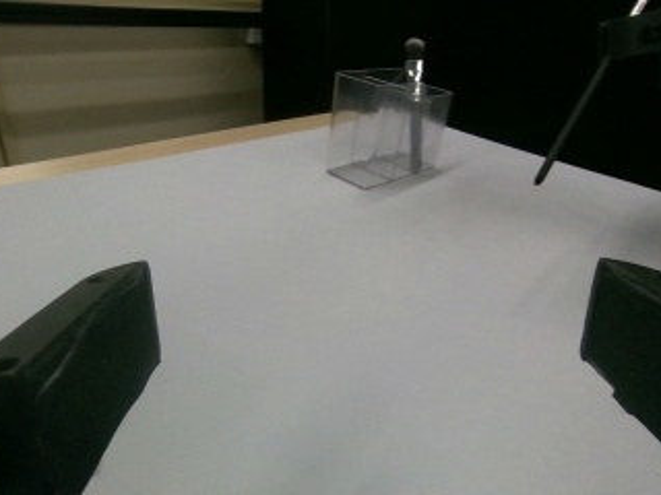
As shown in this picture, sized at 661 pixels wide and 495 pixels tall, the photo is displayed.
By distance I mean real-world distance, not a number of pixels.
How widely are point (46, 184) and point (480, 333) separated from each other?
0.362 m

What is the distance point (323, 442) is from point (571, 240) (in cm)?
31.0

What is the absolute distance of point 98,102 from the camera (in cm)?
142.0

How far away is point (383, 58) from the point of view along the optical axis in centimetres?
111.3

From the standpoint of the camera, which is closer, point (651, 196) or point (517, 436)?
point (517, 436)

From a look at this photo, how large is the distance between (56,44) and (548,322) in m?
1.486

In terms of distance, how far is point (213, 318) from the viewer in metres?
0.258

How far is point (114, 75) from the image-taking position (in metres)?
1.421

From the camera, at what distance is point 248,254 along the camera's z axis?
319 mm

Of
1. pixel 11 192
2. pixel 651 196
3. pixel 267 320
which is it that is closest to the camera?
pixel 267 320

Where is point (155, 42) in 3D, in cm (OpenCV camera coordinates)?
(-57.8, -68.0, 147.0)

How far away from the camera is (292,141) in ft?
1.795

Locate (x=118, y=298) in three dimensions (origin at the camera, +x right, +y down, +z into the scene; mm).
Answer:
(-37, 9, 77)

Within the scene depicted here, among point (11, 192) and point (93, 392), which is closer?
point (93, 392)

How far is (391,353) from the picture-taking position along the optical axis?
0.250 meters

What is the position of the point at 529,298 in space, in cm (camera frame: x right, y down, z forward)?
(13.9, 3.5, 31.4)

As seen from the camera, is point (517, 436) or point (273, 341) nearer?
point (517, 436)

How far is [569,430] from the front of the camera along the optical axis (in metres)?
0.219

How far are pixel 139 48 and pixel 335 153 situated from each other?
4.247 feet

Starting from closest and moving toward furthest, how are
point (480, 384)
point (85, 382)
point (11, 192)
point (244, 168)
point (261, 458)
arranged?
point (85, 382), point (261, 458), point (480, 384), point (11, 192), point (244, 168)

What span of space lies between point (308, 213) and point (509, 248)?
0.556ft

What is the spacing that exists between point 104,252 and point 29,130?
4.245 feet

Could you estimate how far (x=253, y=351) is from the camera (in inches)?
9.42
